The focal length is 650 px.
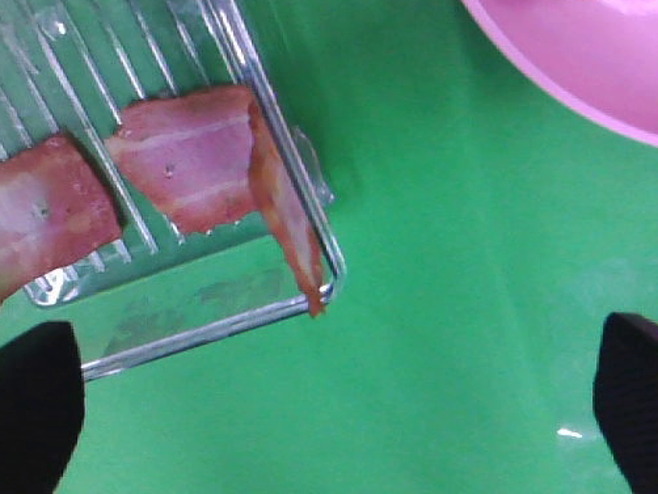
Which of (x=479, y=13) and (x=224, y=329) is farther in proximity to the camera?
(x=224, y=329)

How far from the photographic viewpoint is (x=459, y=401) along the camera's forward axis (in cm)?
26.6

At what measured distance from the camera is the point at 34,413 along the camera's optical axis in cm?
10.6

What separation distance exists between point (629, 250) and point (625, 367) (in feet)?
0.448

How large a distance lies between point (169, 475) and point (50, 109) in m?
0.162

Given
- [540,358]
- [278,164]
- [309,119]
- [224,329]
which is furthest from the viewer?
[540,358]

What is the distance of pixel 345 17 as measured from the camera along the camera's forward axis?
0.667 ft

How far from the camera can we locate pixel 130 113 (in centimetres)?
21.3

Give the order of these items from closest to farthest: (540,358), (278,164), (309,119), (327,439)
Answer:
(278,164) → (309,119) → (540,358) → (327,439)

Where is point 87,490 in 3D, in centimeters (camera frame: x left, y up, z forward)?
(10.5, -10.5, 29.5)

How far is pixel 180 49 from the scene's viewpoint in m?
0.208

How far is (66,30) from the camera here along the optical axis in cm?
20.8

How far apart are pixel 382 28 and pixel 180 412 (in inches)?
6.83

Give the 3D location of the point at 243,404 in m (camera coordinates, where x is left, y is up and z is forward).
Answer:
(0.035, -0.064, 0.272)

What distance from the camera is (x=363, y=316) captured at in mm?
251

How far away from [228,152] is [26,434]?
0.129 metres

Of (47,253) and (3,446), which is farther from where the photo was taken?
(47,253)

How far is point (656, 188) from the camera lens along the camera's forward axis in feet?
0.733

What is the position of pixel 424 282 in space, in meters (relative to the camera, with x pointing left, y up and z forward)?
(-0.036, -0.013, 0.244)

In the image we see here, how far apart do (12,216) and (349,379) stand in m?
0.140

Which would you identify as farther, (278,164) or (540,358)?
(540,358)

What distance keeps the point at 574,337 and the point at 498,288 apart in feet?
0.120

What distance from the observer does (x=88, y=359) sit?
0.209 metres
